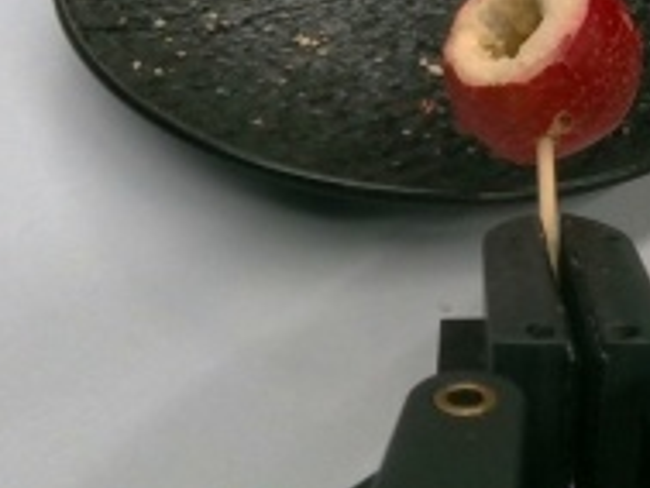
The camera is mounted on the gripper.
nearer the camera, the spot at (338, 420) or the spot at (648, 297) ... The spot at (648, 297).
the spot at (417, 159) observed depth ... 17.0 centimeters.
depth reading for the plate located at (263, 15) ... 21.7 centimeters.
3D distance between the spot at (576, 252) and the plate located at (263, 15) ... 14.9 centimeters.
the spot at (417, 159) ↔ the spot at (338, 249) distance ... 2.8 centimeters.
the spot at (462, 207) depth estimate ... 18.4 centimeters.
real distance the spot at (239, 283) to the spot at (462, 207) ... 5.7 centimeters.
